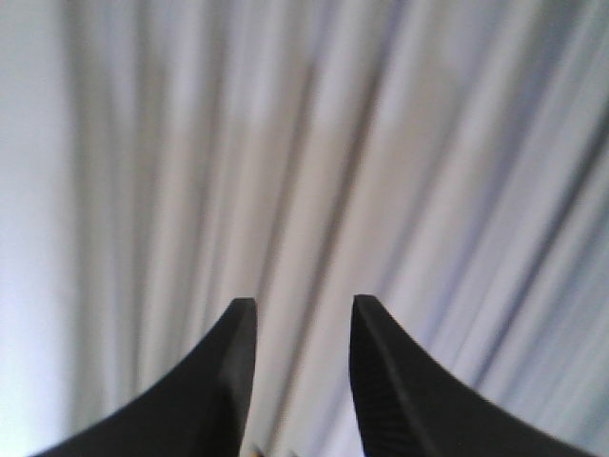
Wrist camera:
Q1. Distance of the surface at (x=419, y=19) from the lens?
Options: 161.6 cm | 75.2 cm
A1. 75.2 cm

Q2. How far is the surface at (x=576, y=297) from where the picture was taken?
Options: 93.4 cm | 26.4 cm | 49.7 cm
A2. 93.4 cm

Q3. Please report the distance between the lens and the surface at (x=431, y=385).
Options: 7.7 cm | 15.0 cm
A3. 7.7 cm

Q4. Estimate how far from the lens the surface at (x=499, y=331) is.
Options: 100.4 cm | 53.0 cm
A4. 100.4 cm

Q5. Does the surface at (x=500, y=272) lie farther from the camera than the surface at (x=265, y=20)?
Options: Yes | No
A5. Yes

